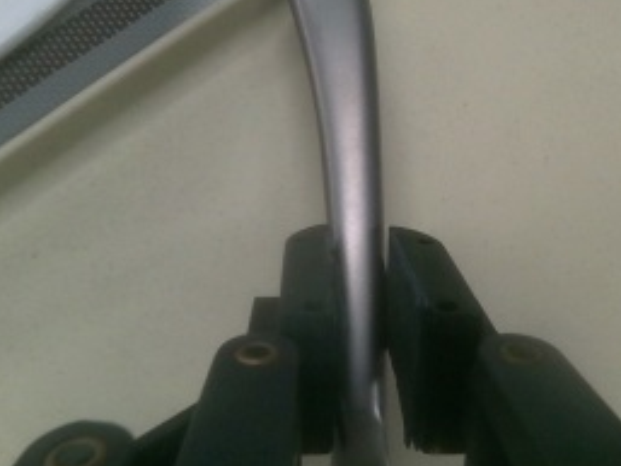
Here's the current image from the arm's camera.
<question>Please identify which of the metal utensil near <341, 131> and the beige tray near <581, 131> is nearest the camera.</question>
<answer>the metal utensil</answer>
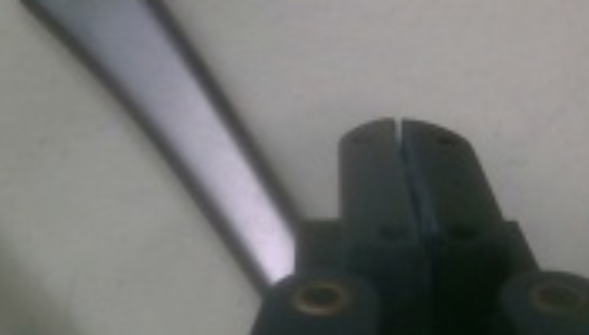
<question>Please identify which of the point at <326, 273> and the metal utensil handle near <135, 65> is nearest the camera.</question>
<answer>the point at <326, 273></answer>
